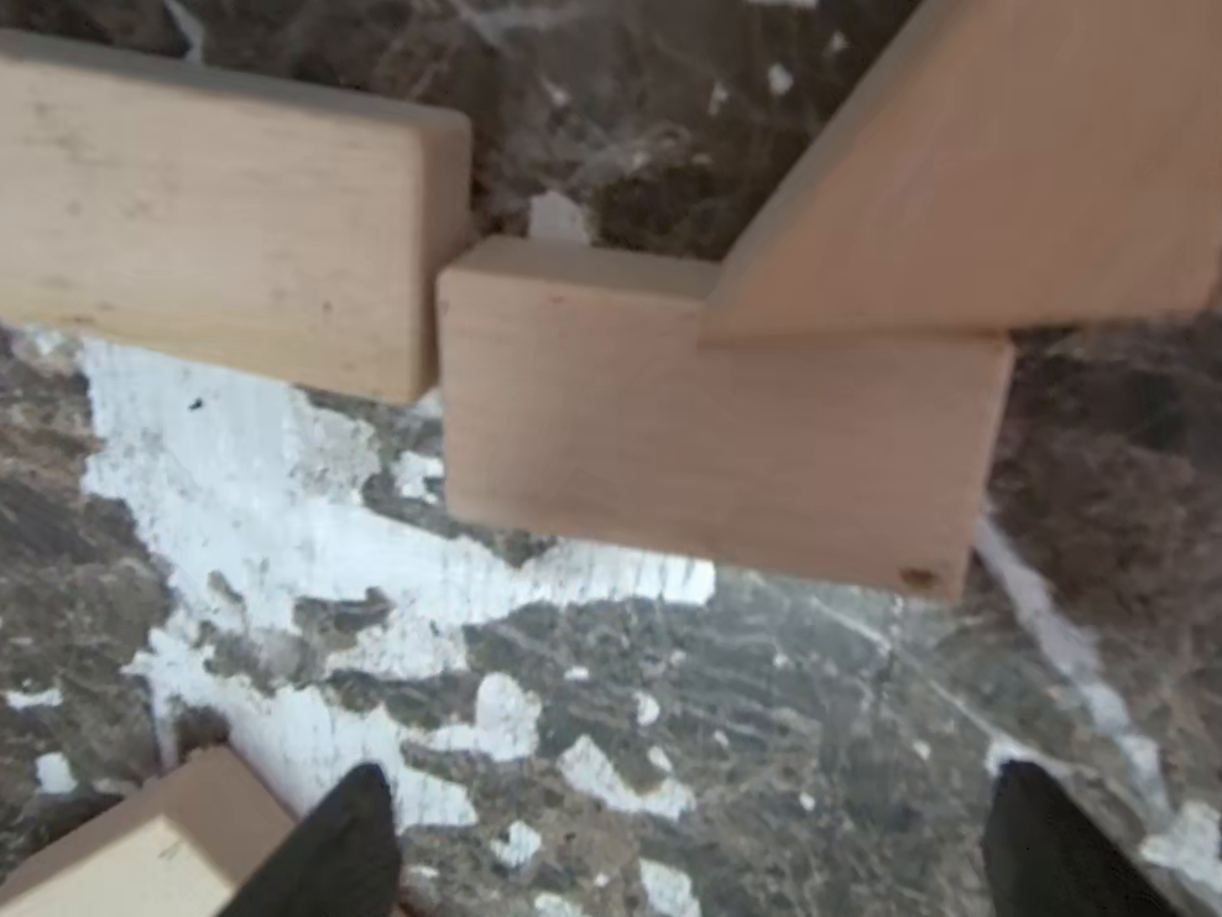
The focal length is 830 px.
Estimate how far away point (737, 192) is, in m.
0.095
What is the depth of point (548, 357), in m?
0.089
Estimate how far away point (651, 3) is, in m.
0.090
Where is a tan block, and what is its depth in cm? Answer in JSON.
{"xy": [214, 217], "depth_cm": 8.9}
